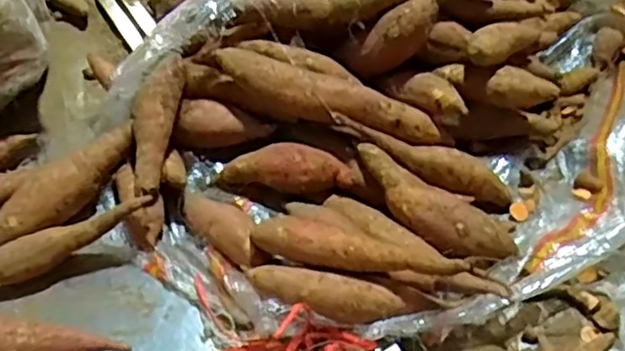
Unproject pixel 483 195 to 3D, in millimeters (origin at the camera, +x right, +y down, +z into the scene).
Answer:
(164, 20, 633)

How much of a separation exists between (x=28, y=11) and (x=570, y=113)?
0.571 meters

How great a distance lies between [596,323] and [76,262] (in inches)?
18.79

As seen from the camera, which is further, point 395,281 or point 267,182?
point 267,182

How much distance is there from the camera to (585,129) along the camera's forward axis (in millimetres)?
701

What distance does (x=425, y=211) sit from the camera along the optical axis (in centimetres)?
58.4

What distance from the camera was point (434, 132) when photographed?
0.639 m

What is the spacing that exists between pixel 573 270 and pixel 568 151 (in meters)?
0.163

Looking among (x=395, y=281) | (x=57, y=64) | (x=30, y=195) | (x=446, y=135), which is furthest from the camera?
(x=57, y=64)

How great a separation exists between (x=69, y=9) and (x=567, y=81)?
0.607m

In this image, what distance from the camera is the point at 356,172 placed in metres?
0.627

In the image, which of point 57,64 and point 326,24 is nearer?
point 326,24

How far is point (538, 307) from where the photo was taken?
57.9cm

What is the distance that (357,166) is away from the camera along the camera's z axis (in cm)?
63.1

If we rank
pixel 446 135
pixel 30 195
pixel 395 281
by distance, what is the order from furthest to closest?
pixel 446 135 > pixel 30 195 > pixel 395 281

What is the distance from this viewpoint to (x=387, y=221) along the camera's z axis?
58.8 cm

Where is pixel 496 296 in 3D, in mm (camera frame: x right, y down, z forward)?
(152, 100, 544)

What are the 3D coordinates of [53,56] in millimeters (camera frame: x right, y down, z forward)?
(-316, -146, 804)

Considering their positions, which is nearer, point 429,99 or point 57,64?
point 429,99

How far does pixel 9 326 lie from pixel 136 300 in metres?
0.104

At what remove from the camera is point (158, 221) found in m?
0.608

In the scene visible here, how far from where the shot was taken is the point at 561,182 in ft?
2.192

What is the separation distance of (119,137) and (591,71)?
523 mm
